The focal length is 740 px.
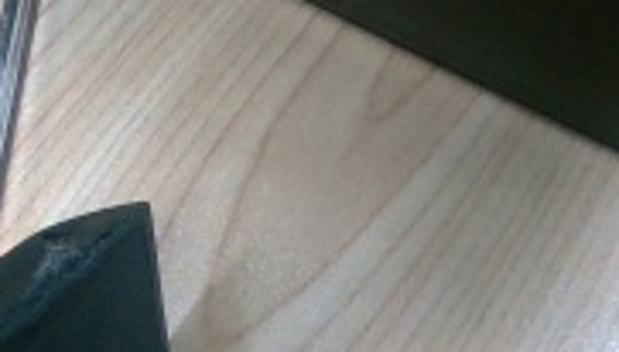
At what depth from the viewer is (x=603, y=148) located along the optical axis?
0.334 ft

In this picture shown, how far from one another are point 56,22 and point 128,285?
0.063 meters

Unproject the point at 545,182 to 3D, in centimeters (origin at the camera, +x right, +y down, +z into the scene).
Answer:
(3.3, 0.1, 10.1)

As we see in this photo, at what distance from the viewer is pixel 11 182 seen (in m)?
0.116

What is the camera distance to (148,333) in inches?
3.32

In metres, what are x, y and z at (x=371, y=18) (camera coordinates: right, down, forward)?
(0.010, -0.024, 0.113)

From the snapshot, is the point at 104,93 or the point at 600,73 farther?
the point at 104,93

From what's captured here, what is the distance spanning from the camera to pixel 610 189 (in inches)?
3.89

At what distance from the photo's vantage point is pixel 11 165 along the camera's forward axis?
11.7 cm

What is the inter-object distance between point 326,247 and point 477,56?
0.112 ft

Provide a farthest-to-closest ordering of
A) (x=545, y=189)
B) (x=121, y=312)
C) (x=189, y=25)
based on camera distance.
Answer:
(x=189, y=25)
(x=545, y=189)
(x=121, y=312)

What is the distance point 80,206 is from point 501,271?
60mm

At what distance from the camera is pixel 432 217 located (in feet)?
0.334

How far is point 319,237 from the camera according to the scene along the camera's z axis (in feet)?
0.339

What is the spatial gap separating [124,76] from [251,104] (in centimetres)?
2.1

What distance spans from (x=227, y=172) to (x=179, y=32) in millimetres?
27

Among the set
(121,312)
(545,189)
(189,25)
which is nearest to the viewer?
(121,312)

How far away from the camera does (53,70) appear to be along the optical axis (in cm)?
12.4

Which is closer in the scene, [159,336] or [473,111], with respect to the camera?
[159,336]

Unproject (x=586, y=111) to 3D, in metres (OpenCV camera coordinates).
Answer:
(0.038, -0.009, 0.097)

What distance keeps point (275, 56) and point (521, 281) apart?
52 millimetres

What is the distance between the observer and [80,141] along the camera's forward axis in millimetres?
117
